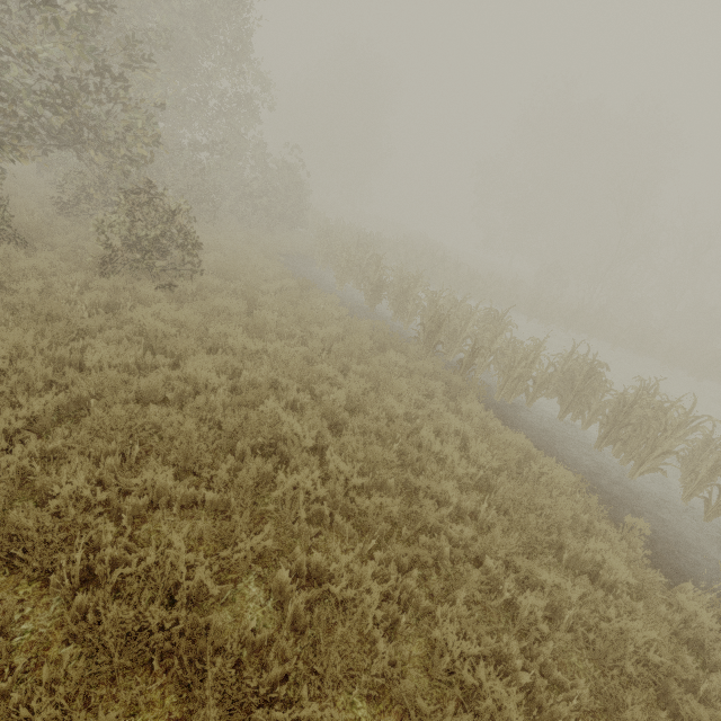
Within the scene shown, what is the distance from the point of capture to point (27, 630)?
285 centimetres

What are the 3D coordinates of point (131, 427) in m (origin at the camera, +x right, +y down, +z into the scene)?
(-3.10, 0.91, 4.88)

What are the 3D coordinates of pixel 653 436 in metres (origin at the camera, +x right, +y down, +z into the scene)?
(6.24, 1.62, 7.66)

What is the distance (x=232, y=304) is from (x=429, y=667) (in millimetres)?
7631

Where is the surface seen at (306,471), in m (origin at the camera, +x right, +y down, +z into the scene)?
(-0.63, 1.31, 4.24)

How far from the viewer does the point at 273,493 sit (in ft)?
13.0

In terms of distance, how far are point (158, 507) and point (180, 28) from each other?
50.7 ft

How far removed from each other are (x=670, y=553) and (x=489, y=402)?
14.1 feet

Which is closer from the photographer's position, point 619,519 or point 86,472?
point 86,472

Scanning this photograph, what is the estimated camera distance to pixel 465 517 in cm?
522

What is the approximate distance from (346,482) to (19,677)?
3.52m

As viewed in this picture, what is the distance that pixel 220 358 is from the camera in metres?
6.50

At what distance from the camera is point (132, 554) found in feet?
11.0

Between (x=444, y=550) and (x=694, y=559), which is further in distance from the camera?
(x=694, y=559)

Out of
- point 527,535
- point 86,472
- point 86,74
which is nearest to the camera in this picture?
point 86,472

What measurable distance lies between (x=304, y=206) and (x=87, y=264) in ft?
53.3

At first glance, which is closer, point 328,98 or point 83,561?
point 83,561

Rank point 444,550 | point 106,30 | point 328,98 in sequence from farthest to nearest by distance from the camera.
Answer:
point 328,98 > point 106,30 > point 444,550

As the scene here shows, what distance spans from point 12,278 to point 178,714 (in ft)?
26.6

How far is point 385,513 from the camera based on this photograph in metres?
4.43

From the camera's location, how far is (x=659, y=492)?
779cm

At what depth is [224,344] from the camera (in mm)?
7234
